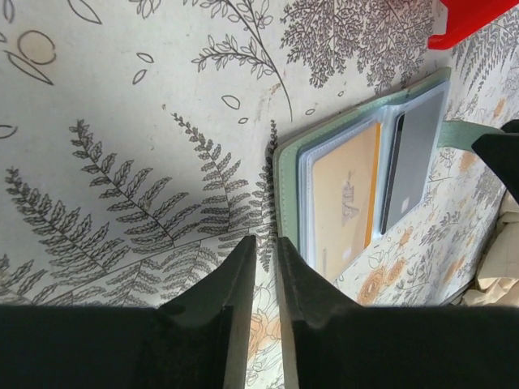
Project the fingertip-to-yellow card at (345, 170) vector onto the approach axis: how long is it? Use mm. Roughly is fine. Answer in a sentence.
Looking down the gripper's axis, the fingertips are behind the yellow card by 38 mm.

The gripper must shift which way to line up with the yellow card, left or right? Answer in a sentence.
Aligning the TCP with the yellow card requires a shift to the right.

